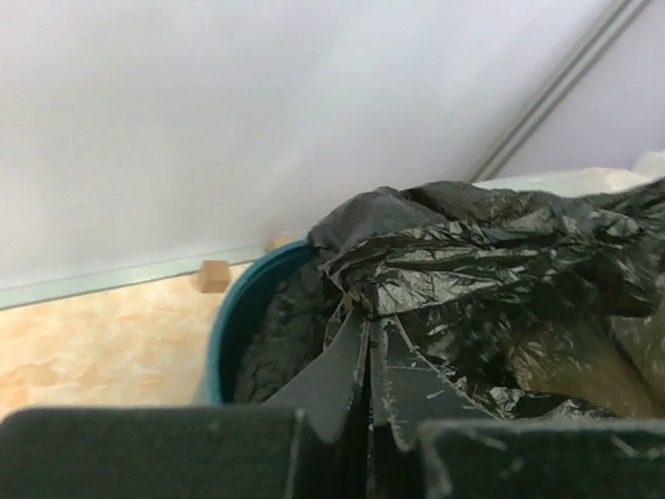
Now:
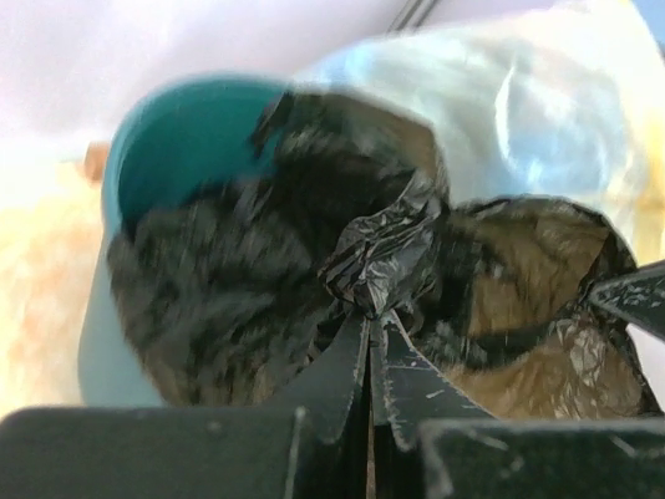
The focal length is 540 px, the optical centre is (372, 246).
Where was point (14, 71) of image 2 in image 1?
[154, 201]
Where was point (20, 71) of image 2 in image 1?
[158, 201]
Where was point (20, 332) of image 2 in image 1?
hidden
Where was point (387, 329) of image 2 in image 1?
on the gripper
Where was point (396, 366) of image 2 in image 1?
on the gripper
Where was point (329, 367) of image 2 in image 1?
on the gripper
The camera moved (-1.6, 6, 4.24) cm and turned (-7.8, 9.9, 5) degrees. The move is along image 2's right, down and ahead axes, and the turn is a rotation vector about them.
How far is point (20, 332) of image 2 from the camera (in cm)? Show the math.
Same point in image 1: hidden, so can't triangulate
Depth ≈ 46.2 cm
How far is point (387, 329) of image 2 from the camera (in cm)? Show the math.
Same point in image 1: it moves with the camera, so can't triangulate
Depth ≈ 12.2 cm
